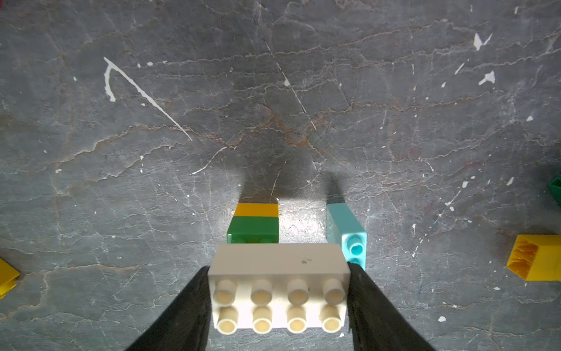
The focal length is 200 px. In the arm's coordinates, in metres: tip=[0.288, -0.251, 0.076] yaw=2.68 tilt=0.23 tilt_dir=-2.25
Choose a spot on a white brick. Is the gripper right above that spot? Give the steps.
White brick: pixel (279, 283)
Spot straight below the gripper: (280, 279)
Offset right in the image ≈ -0.001 m
Offset up in the image ≈ 0.006 m (measured parallel to the ground, though from here the point appears below the landing spot)
Image right, in the arm's axes = (cos(yaw), sin(yaw)) = (cos(2.68), sin(2.68)) = (-0.895, 0.445)
Image up, in the arm's axes = (-sin(yaw), cos(yaw)) = (-0.445, -0.895)
Move = offset right × image right + offset up × image up = -0.001 × (-0.895, 0.445) + 0.006 × (-0.445, -0.895) = (-0.002, -0.006) m
New position = tip + move = (0.288, -0.251) + (-0.002, -0.006) = (0.286, -0.257) m
Length of the move = √((-0.002)² + (-0.006)²) = 0.006 m
Lined up (within 0.02 m)? 0.006 < 0.02, so yes
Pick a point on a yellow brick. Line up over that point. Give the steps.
Yellow brick: pixel (256, 209)
Spot straight below the gripper: (280, 279)
Offset right in the image ≈ -0.015 m
Offset up in the image ≈ 0.010 m
Image right, in the arm's axes = (cos(yaw), sin(yaw)) = (cos(2.68), sin(2.68)) = (-0.895, 0.445)
Image up, in the arm's axes = (-sin(yaw), cos(yaw)) = (-0.445, -0.895)
Move = offset right × image right + offset up × image up = -0.015 × (-0.895, 0.445) + 0.010 × (-0.445, -0.895) = (0.009, -0.016) m
New position = tip + move = (0.288, -0.251) + (0.009, -0.016) = (0.297, -0.267) m
Length of the move = √(0.009² + (-0.016)²) = 0.018 m
Already lined up (within 0.02 m)? 0.018 < 0.02, so yes
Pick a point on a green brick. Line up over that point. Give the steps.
Green brick: pixel (254, 232)
Spot straight below the gripper: (280, 279)
Offset right in the image ≈ -0.015 m
Offset up in the image ≈ 0.008 m
Image right, in the arm's axes = (cos(yaw), sin(yaw)) = (cos(2.68), sin(2.68)) = (-0.895, 0.445)
Image up, in the arm's axes = (-sin(yaw), cos(yaw)) = (-0.445, -0.895)
Move = offset right × image right + offset up × image up = -0.015 × (-0.895, 0.445) + 0.008 × (-0.445, -0.895) = (0.010, -0.014) m
New position = tip + move = (0.288, -0.251) + (0.010, -0.014) = (0.298, -0.265) m
Length of the move = √(0.010² + (-0.014)²) = 0.017 m
Already lined up (within 0.02 m)? 0.017 < 0.02, so yes
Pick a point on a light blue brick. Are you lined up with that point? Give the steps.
Light blue brick: pixel (348, 234)
Spot straight below the gripper: (280, 279)
Offset right in the image ≈ 0.042 m
Offset up in the image ≈ 0.007 m
Image right, in the arm's axes = (cos(yaw), sin(yaw)) = (cos(2.68), sin(2.68)) = (-0.895, 0.445)
Image up, in the arm's axes = (-sin(yaw), cos(yaw)) = (-0.445, -0.895)
Move = offset right × image right + offset up × image up = 0.042 × (-0.895, 0.445) + 0.007 × (-0.445, -0.895) = (-0.041, 0.012) m
New position = tip + move = (0.288, -0.251) + (-0.041, 0.012) = (0.247, -0.239) m
Length of the move = √((-0.041)² + 0.012²) = 0.043 m
Lined up (within 0.02 m)? 0.043 ≥ 0.02, so no
